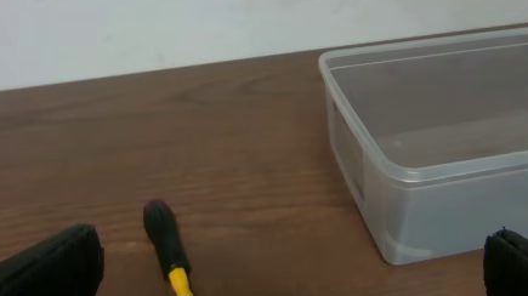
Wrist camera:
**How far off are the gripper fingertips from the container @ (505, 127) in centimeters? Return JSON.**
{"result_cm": 40}

